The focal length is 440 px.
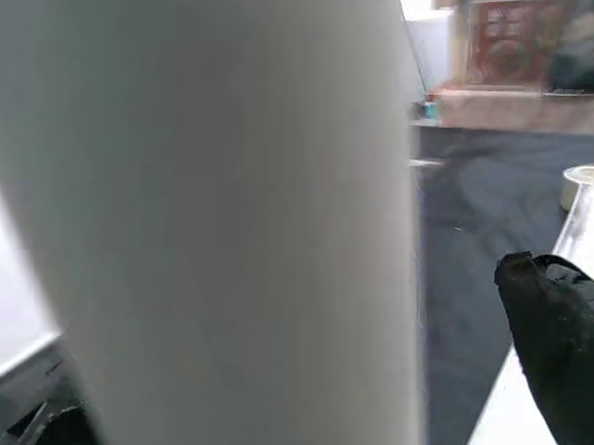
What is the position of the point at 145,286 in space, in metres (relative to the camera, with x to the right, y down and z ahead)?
(-0.014, 0.006, 0.041)

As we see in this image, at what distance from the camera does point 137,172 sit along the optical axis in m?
0.037

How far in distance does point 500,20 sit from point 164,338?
1139 millimetres

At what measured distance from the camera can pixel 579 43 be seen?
2.892 ft

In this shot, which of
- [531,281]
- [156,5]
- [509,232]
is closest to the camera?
[156,5]

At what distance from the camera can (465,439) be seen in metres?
0.231

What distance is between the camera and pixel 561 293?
0.244 ft

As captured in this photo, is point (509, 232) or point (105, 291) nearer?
point (105, 291)

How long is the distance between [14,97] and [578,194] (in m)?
0.474

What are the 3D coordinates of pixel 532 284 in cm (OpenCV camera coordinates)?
(4.5, 1.2, 8.1)

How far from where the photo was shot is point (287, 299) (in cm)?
4.2

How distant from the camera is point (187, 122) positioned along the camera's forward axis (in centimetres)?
3.6

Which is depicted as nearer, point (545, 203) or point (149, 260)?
point (149, 260)

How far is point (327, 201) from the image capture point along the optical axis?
0.041m

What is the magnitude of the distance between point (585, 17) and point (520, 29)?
126mm

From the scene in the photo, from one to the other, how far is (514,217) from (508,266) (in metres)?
0.394

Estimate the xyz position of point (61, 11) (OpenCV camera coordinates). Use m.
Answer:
(-0.019, -0.017, 0.035)

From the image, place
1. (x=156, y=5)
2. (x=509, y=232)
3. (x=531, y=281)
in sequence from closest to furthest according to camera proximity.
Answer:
1. (x=156, y=5)
2. (x=531, y=281)
3. (x=509, y=232)

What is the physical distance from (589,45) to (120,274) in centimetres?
109.9

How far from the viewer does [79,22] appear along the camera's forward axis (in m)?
0.035

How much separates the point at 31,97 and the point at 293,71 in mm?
23

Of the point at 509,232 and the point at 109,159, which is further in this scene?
the point at 509,232

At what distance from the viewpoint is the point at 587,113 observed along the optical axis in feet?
3.000
